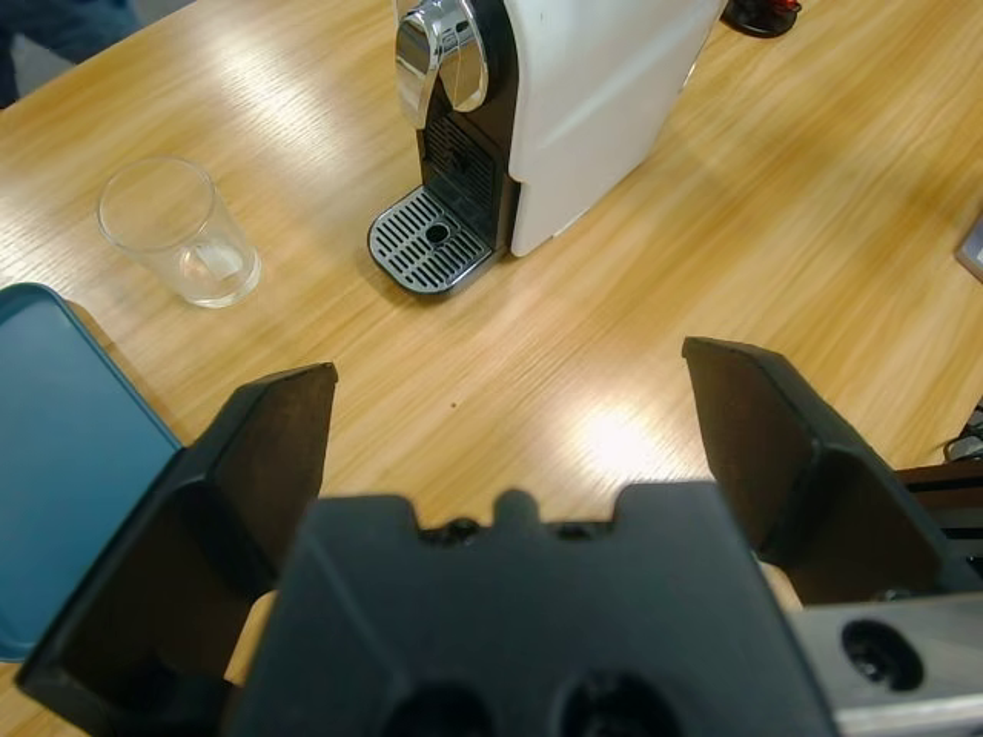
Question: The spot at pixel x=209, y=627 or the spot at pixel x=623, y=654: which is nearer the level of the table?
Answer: the spot at pixel x=209, y=627

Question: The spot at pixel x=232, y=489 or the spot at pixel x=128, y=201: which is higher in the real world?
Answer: the spot at pixel x=232, y=489

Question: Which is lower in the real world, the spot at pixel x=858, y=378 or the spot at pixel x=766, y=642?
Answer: the spot at pixel x=858, y=378

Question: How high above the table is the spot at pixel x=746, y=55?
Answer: 0.000 m

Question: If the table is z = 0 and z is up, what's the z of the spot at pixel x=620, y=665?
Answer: 0.304 m

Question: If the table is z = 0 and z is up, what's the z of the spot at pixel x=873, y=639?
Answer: 0.299 m

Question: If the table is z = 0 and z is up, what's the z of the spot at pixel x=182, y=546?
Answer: 0.268 m

